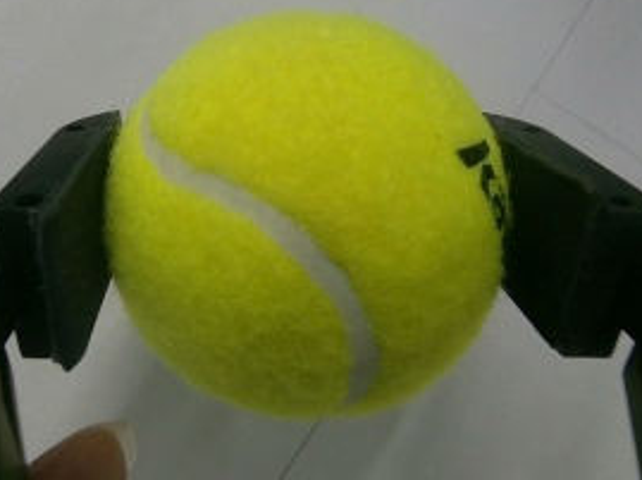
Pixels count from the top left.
> Before the grasp: does the tennis ball fit within a 3 centimetres grip aperture?
Options: No | Yes
No
